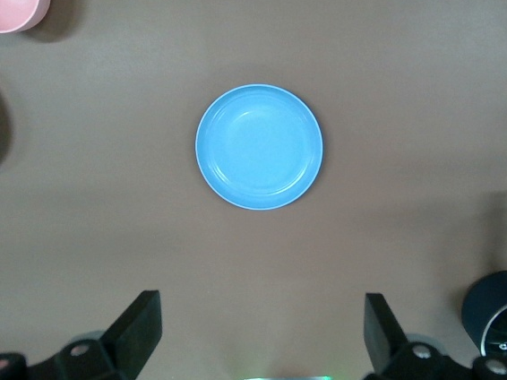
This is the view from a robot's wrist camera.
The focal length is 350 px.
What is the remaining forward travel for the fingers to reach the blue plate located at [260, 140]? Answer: 39.9 centimeters or so.
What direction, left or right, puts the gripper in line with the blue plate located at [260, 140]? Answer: That's left.
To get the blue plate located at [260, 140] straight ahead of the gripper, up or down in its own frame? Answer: Go up.
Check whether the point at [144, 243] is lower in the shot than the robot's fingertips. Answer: No.
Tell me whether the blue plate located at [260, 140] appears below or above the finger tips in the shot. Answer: In the shot, the blue plate located at [260, 140] is above the finger tips.
